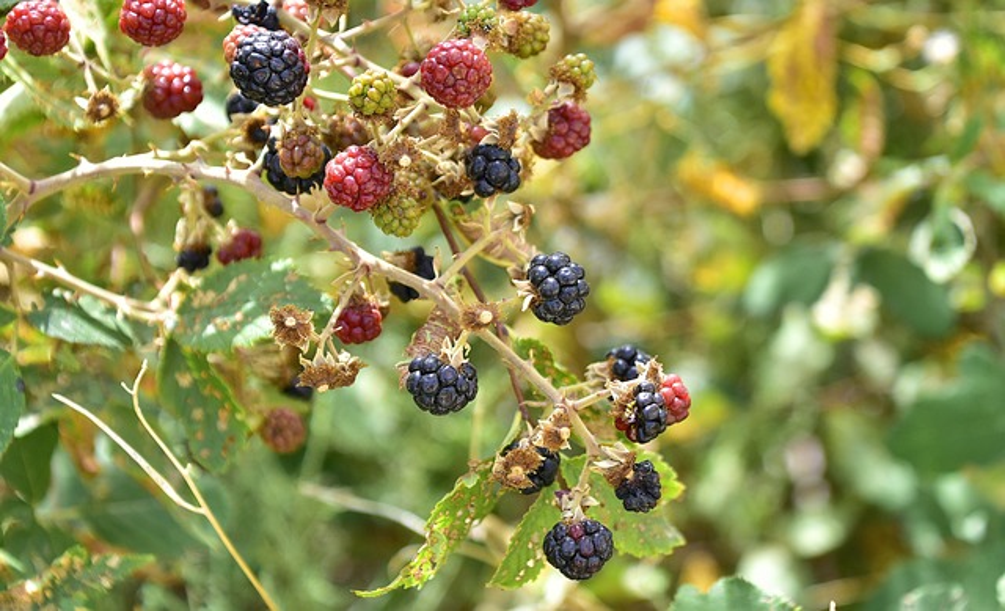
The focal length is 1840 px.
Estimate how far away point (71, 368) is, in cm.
45.6
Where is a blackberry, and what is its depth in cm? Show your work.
Pixel: (270, 68)
Opposite edges: (237, 49), (303, 87)
Size in the image = sqrt((303 - 237)^2 + (87 - 49)^2) = 76 px
True size: about 1.6 cm
Distance from the camera = focal length * true size / size in the image = 1840 * 1.6 / 76 = 38.7 cm
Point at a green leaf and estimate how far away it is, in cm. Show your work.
Pixel: (242, 303)
Opposite edges: (176, 330), (303, 280)
Size in the image = sqrt((303 - 176)^2 + (330 - 280)^2) = 136 px
True size: about 3.1 cm
Distance from the camera = focal length * true size / size in the image = 1840 * 3.1 / 136 = 41.9 cm
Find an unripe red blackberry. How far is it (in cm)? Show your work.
Pixel: (456, 73)
Opposite edges: (421, 77), (490, 69)
Size in the image = sqrt((490 - 421)^2 + (77 - 69)^2) = 69 px
True size: about 1.4 cm
Distance from the camera = focal length * true size / size in the image = 1840 * 1.4 / 69 = 37.3 cm
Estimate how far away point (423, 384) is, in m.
0.370
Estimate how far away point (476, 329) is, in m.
0.380
